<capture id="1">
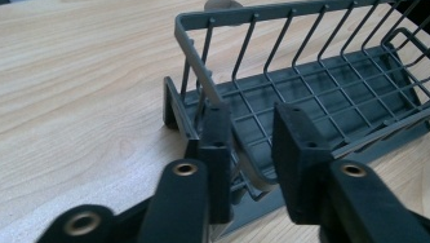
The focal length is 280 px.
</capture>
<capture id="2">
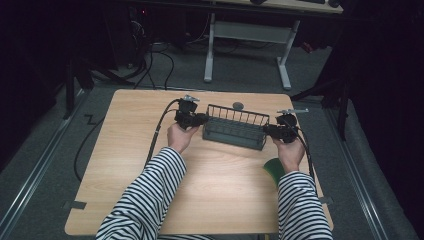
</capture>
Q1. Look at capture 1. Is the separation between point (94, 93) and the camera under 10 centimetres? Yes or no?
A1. No.

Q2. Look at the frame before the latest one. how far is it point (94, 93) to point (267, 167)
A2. 14.4 centimetres.

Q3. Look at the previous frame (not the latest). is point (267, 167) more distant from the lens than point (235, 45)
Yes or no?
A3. No.

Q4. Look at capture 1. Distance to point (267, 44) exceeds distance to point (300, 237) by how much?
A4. 9.9 centimetres.

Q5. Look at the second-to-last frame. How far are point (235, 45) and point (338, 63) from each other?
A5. 10.1 centimetres.

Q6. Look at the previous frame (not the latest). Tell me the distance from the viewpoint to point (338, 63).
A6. 25.2 centimetres.

